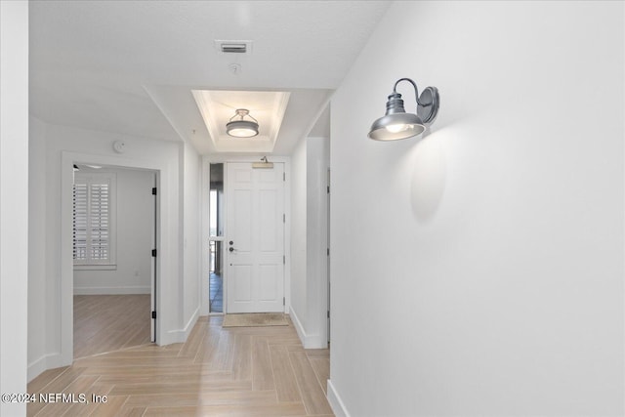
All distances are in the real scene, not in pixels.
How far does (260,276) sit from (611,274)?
17.6 ft

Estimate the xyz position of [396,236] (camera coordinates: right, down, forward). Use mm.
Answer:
(368, 123, 1633)

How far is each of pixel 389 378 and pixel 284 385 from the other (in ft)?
6.05

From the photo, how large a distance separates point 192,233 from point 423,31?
14.4 ft

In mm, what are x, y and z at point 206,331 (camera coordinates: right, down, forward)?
(-1375, 1596, 4863)

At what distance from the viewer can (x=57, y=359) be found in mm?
3660

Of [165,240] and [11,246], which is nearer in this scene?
[11,246]

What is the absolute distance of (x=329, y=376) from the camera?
3258mm

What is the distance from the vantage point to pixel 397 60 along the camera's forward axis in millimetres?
1634

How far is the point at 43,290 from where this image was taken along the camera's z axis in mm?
3604

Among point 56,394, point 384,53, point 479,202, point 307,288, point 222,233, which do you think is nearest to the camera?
point 479,202

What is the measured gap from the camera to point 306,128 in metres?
4.11

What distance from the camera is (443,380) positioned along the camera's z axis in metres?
1.23

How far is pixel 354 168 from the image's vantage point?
2.31m

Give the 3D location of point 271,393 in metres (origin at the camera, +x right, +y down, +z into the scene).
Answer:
(-0.34, 1.55, 3.14)

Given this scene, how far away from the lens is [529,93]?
844 millimetres

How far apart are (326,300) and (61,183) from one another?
9.86 ft

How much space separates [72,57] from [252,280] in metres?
4.12

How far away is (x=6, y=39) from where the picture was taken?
1.13 metres

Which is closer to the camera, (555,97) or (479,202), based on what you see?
(555,97)

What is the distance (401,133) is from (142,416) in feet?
9.11

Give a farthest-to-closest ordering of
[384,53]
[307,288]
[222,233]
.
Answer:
[222,233], [307,288], [384,53]

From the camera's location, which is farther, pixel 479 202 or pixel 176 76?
pixel 176 76
